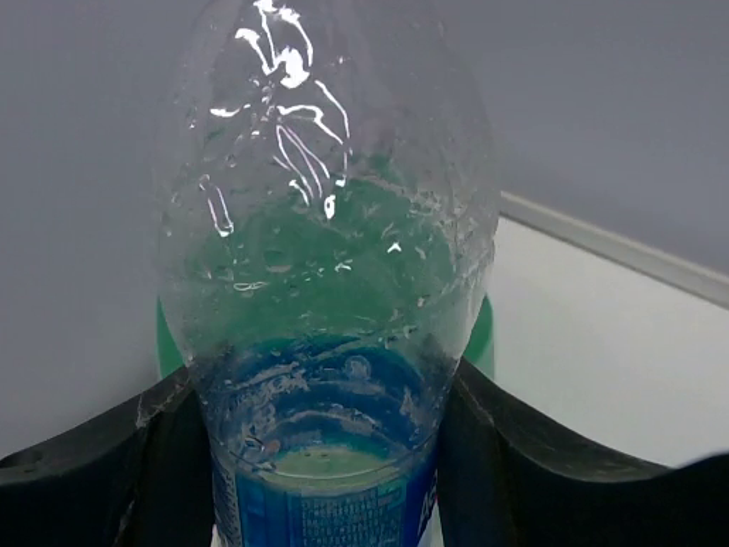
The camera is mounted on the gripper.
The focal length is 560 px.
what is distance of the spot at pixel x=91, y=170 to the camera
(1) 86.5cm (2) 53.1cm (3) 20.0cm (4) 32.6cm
(2)
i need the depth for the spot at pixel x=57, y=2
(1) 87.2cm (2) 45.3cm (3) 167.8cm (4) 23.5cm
(2)
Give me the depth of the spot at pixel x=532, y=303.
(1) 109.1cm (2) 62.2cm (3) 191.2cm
(2)
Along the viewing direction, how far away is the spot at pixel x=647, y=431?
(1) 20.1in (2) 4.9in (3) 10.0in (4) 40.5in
(1)
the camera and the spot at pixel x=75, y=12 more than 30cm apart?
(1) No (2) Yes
(2)
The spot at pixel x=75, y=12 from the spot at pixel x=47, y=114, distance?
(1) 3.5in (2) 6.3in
(1)
